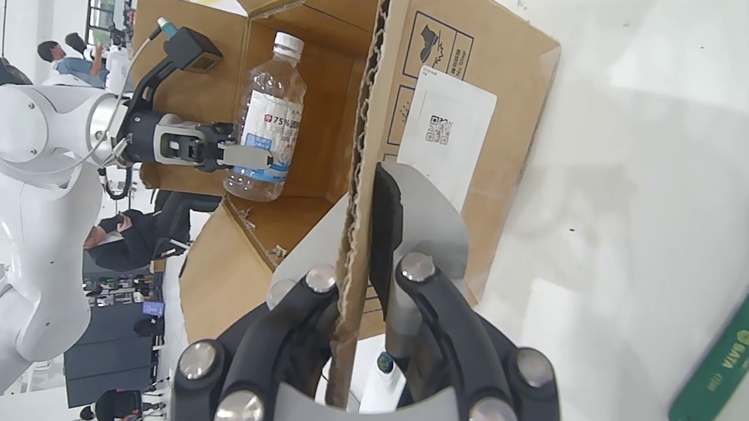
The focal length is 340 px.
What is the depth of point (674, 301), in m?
0.194
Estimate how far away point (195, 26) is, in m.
0.367
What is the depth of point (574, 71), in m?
0.248
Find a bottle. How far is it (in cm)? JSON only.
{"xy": [268, 128], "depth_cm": 35.0}
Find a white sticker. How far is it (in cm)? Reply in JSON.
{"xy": [446, 114], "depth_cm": 18.2}
